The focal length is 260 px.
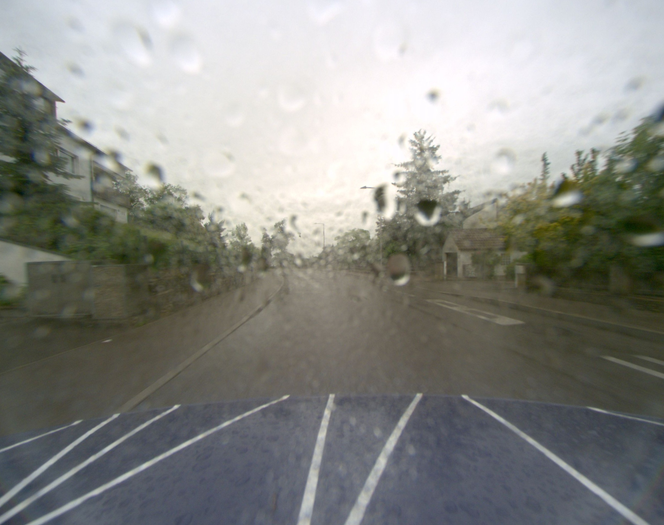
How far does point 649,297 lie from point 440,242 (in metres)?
23.1

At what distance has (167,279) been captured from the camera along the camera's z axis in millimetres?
8096

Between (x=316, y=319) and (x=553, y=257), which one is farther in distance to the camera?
(x=553, y=257)

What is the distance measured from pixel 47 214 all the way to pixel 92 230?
1139 millimetres

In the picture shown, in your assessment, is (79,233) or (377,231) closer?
(79,233)

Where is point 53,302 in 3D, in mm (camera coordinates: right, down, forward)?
(-6291, 895, 5855)

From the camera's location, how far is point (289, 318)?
315 inches

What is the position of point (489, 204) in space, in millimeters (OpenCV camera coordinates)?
(17538, -6447, 28755)

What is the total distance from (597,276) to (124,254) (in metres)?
14.3

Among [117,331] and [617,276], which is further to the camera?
[617,276]

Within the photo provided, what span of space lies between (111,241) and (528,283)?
48.7 feet

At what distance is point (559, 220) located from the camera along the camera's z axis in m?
9.08

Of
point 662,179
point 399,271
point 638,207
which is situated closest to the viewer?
point 662,179

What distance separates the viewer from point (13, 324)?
5.84m

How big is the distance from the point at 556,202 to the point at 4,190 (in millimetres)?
17687

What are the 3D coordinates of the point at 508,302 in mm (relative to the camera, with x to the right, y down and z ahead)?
(5754, 1321, 8401)

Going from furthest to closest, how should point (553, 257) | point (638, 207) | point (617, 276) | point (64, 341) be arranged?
point (553, 257) → point (617, 276) → point (638, 207) → point (64, 341)

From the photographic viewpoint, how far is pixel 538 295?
988cm

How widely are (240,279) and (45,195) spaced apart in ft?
31.3

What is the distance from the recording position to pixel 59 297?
230 inches

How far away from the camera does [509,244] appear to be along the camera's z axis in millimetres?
9796

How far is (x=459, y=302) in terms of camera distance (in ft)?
31.5

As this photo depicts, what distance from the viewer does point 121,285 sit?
19.5 ft
